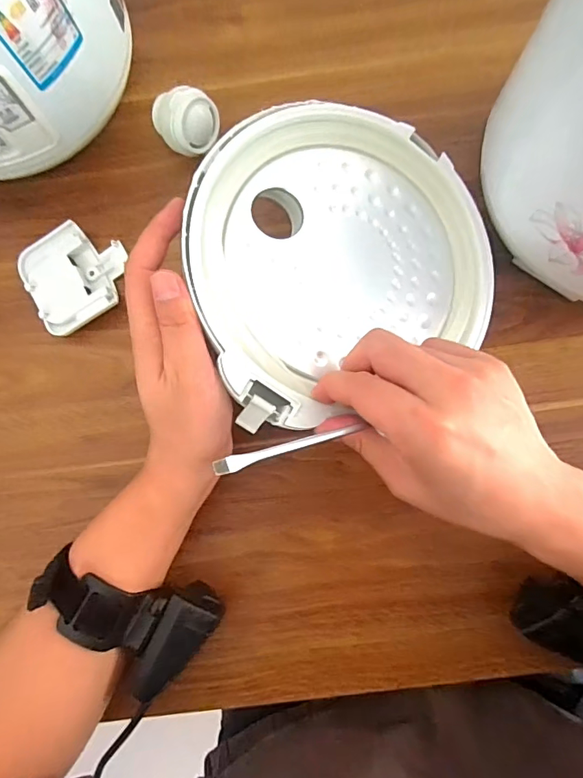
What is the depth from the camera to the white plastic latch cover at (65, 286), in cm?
35.7
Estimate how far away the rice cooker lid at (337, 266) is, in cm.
31.7
